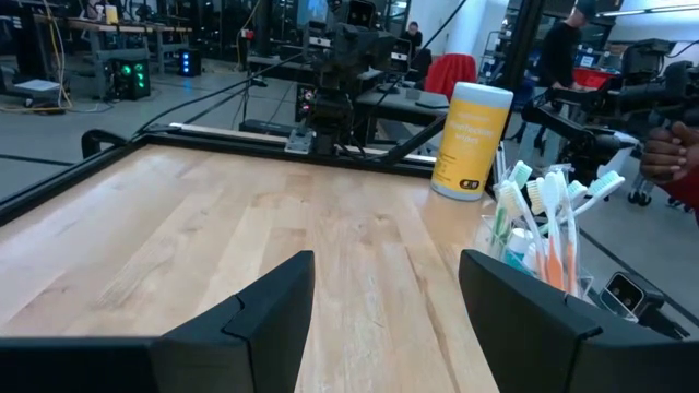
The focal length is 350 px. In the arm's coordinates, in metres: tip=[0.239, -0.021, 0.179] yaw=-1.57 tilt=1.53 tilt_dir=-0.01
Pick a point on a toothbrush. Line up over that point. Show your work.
Toothbrush: at (510, 194)
Spot straight below the gripper: below the image
Gap right in the image ≈ 0.139 m
Gap up in the image ≈ 0.202 m
Image right, in the arm's axes = (cos(yaw), sin(yaw)) = (cos(-1.57), sin(-1.57)) = (0.001, -1.000)
Image up, in the arm's axes = (-sin(yaw), cos(yaw)) = (1.000, 0.001)
Move = gap right * image right + gap up * image up = 0.139 * (0.001, -1.000) + 0.202 * (1.000, 0.001) = (0.202, -0.139) m
Goal = tip + move = (0.239, -0.021) + (0.202, -0.139) = (0.441, -0.160) m
Distance to move = sqrt(0.202^2 + (-0.139)^2) = 0.245 m
Already lined up (within 0.02 m)? 0.245 >= 0.02, so no
